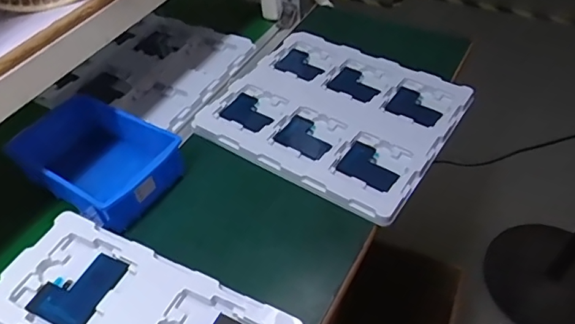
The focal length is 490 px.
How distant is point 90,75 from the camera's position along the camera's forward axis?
2.639ft

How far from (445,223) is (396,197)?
31.03 inches

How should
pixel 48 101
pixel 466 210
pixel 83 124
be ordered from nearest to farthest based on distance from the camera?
pixel 83 124 < pixel 48 101 < pixel 466 210

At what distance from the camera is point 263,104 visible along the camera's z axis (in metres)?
0.737

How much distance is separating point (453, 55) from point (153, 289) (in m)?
0.713

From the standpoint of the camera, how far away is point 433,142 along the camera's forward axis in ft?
2.135

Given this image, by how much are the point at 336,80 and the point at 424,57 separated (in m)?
0.280

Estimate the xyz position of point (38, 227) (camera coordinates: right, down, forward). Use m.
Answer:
(-0.319, 0.084, 0.628)

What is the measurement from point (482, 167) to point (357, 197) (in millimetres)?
631

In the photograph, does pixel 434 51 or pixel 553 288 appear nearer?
pixel 434 51

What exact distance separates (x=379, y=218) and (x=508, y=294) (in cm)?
76.5

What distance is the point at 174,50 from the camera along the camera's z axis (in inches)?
32.92

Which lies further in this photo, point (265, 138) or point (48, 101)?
point (48, 101)

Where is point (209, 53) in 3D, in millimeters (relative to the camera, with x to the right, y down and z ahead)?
(-133, -186, 836)

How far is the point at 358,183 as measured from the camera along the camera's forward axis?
2.026ft

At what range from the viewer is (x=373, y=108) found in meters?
0.710

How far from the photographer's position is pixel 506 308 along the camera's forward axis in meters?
1.185

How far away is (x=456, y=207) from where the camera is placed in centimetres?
126.6

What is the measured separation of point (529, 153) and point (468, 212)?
0.922ft

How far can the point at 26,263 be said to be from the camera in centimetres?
46.9

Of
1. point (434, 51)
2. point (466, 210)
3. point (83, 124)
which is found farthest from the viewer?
point (466, 210)

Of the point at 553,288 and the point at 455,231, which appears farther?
the point at 455,231

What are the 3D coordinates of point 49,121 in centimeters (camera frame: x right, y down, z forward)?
(-32.5, -5.5, 67.1)
